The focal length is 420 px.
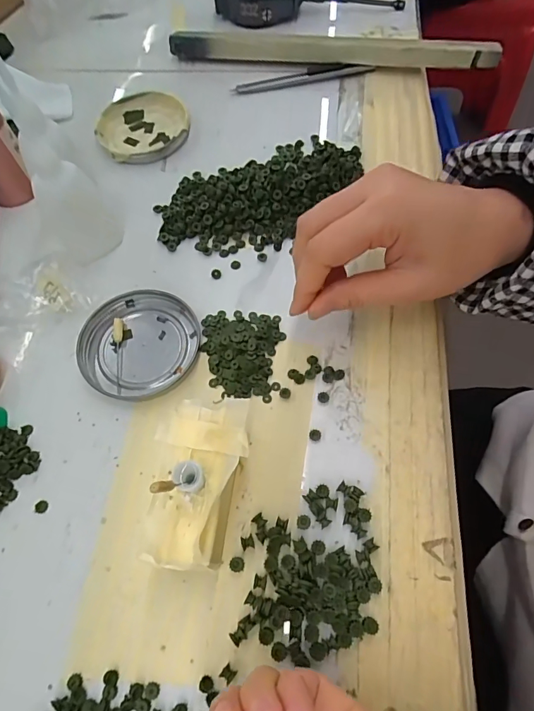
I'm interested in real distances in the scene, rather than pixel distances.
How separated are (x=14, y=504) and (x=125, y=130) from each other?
32.2 centimetres

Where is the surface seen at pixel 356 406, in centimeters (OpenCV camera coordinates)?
(5.6, 3.2, 25.7)

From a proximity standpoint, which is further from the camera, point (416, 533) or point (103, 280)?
point (103, 280)

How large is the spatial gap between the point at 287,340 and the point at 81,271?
164 millimetres

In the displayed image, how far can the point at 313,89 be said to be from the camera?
401 millimetres

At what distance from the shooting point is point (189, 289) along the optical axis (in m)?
0.302

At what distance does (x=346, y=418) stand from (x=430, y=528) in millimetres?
76

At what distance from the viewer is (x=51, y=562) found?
0.745 feet

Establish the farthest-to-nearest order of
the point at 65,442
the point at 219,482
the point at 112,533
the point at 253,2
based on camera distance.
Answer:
1. the point at 253,2
2. the point at 65,442
3. the point at 112,533
4. the point at 219,482

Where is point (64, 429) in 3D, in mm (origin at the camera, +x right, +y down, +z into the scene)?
(-127, 47, 261)

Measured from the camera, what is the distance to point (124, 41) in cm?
46.5

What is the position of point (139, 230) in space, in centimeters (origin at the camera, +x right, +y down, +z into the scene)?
(-9.8, -9.6, 33.1)

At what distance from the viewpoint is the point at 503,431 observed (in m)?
0.374

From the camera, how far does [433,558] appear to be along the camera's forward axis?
21.5 cm

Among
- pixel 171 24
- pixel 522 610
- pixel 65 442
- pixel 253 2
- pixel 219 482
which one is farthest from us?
pixel 171 24

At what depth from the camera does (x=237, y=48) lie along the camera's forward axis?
16.18 inches

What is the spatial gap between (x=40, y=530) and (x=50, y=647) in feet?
0.197

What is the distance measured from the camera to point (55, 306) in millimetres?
291

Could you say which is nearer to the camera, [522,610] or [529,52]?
[522,610]

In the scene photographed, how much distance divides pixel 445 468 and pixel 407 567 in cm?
5.9

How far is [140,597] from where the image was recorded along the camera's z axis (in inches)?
8.48

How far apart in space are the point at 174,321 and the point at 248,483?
12.3 cm

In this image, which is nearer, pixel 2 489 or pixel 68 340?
pixel 2 489
